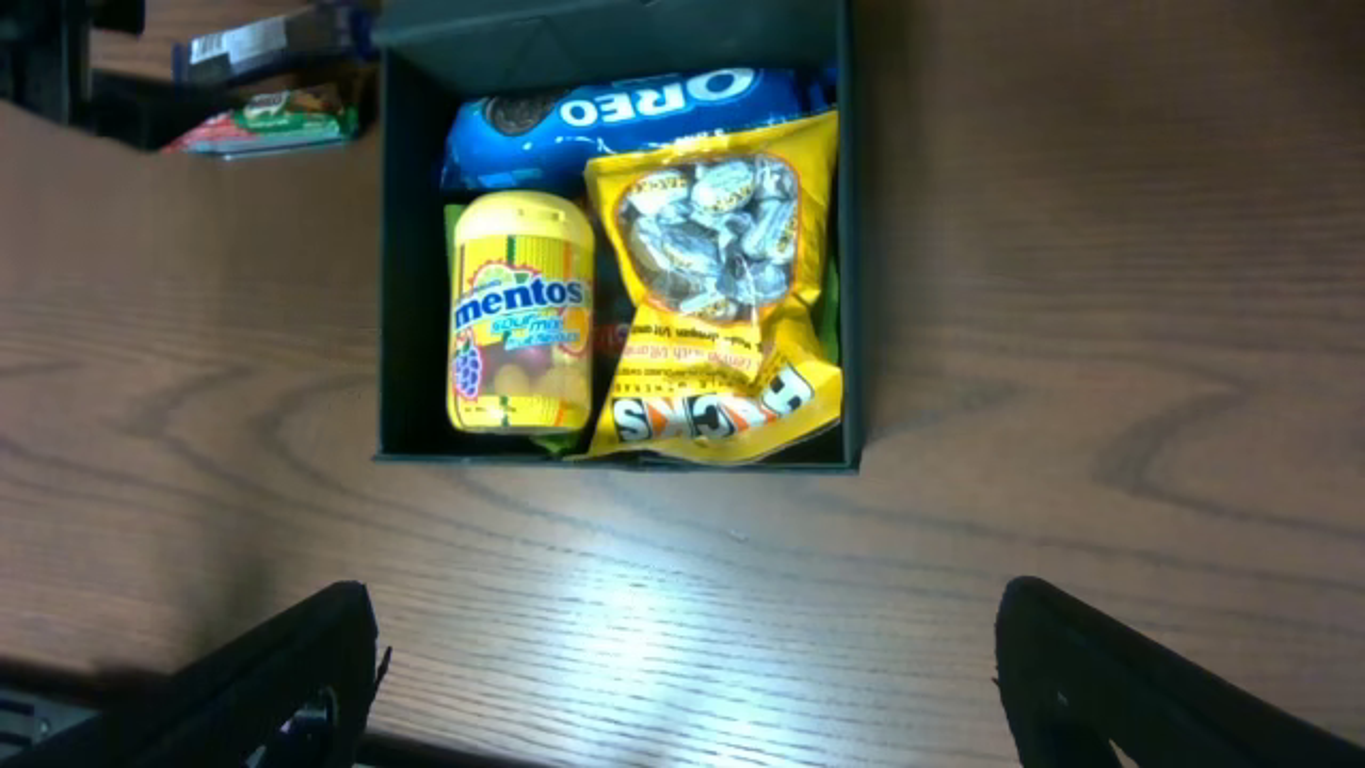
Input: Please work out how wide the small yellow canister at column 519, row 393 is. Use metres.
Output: Approximately 0.053m.
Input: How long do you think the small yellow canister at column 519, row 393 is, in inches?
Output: Maybe 3.7in.
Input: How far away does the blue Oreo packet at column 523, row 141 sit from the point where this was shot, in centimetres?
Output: Looks like 31.6cm.
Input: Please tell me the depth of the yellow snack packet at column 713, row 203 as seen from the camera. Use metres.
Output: I'd estimate 0.276m.
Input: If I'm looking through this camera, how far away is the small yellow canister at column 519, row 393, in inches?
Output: Looks like 10.0in.
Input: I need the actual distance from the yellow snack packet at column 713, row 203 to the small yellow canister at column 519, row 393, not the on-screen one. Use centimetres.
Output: Just about 10.6cm.
